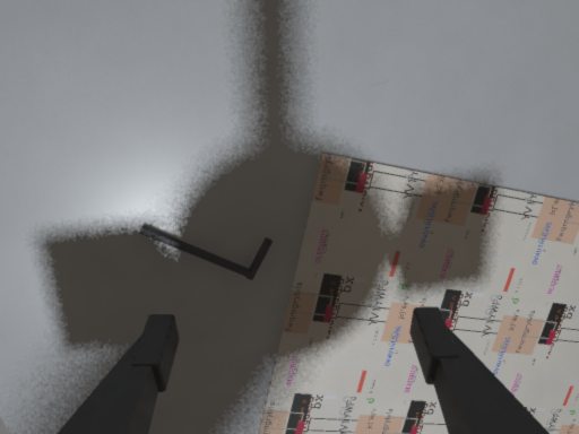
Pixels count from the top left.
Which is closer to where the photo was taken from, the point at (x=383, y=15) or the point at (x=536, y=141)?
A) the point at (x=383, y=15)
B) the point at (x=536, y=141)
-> A) the point at (x=383, y=15)
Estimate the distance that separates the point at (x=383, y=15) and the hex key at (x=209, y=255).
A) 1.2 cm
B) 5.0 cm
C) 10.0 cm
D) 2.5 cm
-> C) 10.0 cm
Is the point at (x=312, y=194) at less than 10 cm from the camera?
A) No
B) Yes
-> A) No
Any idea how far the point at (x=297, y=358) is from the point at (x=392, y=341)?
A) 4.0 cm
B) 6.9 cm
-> A) 4.0 cm
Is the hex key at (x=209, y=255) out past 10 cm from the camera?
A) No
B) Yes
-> B) Yes
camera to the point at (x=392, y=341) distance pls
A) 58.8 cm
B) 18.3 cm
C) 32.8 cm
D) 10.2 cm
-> B) 18.3 cm
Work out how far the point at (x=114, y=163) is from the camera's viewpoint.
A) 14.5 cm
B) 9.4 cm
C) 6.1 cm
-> A) 14.5 cm
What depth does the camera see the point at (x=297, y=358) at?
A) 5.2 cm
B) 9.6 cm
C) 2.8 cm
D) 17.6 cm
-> D) 17.6 cm
